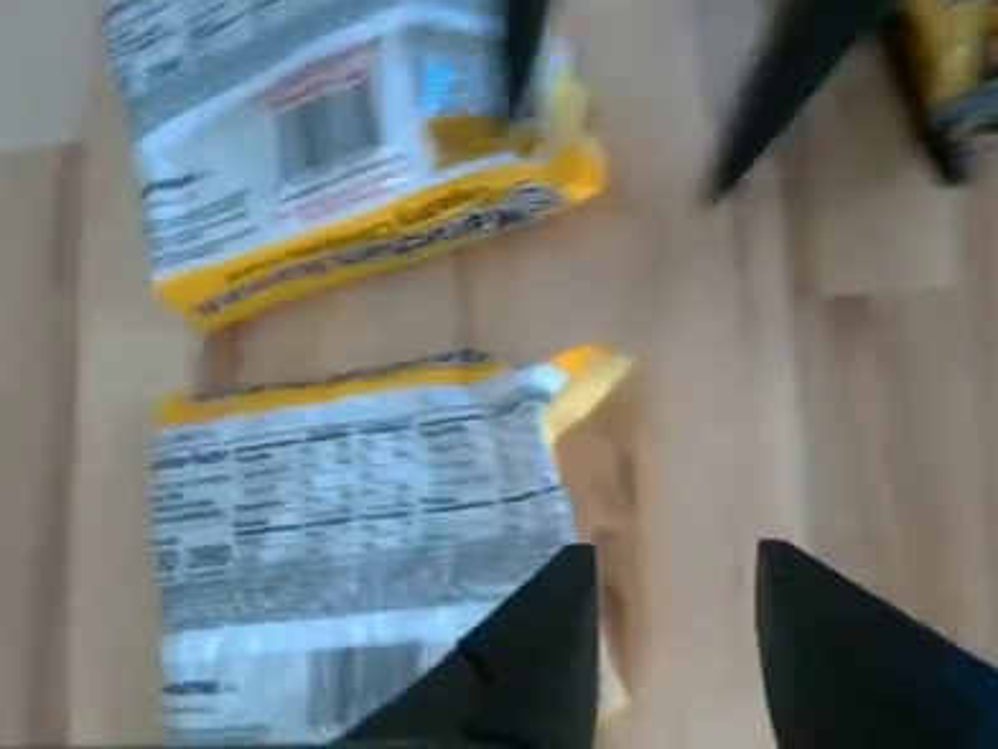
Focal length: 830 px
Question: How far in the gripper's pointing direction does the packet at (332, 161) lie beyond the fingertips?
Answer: 13.1 centimeters in the pointing direction.

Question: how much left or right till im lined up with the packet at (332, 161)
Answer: Probably 8.3 centimeters to the left.

